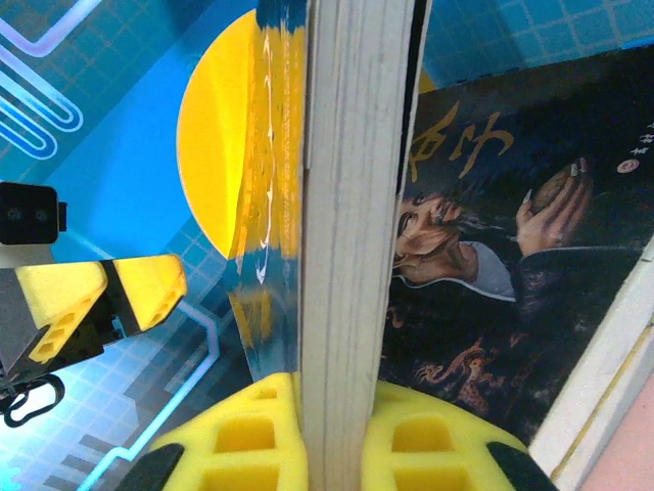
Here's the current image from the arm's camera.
[request] Depth reading at the page block near column 354, row 205 (mm)? Just the number.
[reply] 59
[request] Is distance camera to the dark portrait-cover book near column 492, row 255 smaller than 70mm? Write 1 for yes and 0 for no.
[reply] 0
[request] Which one is closer up, point column 18, row 86 or point column 71, row 421?
[reply] point column 18, row 86
[request] Check whether the distance from the camera to point column 404, row 384 is below 200mm. Write 1 for yes and 0 for no.
[reply] 1
[request] camera to point column 53, row 68 distance pls
(in mm) Just the number.
[reply] 550
[request] Could you estimate how far point column 223, row 149 is from the camera (mm)? Just the number.
[reply] 245
